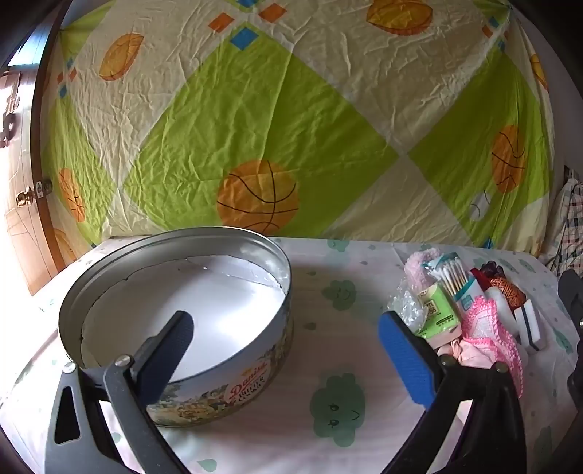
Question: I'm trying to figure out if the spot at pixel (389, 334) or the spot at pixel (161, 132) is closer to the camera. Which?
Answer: spot at pixel (389, 334)

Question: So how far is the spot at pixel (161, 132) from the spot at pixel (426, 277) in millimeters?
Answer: 476

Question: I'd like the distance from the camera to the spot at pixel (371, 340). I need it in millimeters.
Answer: 203

